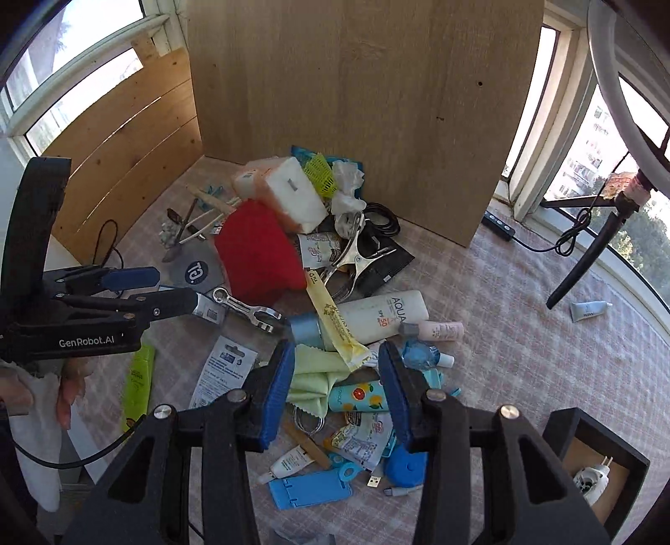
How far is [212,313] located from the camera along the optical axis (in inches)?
10.11

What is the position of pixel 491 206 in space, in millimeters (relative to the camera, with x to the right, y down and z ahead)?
(250, -117, 349)

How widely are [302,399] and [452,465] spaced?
19.2 centimetres

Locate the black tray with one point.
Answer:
(586, 432)

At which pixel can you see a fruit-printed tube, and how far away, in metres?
(358, 396), 0.217 metres

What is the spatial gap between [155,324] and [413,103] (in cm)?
42.6

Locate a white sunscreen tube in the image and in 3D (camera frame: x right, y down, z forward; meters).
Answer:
(381, 315), at (0.046, 0.035, 0.254)

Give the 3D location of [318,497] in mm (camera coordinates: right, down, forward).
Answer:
(-17, 214, 186)

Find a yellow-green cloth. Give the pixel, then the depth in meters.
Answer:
[314, 373], 0.222 meters

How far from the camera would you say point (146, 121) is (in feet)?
1.111

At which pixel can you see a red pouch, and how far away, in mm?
[256, 256], 261 mm

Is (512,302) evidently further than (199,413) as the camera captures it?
Yes

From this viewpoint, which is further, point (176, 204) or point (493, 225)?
point (176, 204)

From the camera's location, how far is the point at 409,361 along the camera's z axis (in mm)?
241

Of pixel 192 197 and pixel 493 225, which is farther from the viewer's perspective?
pixel 192 197

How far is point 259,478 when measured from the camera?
0.632 feet

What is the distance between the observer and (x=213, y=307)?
25.9 cm

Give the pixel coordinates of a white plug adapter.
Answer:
[591,482]

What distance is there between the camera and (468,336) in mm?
259

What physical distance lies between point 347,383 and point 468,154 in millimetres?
275

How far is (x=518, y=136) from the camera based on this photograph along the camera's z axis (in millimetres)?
272

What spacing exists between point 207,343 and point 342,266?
187mm

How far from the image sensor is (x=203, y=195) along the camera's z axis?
35.0 cm
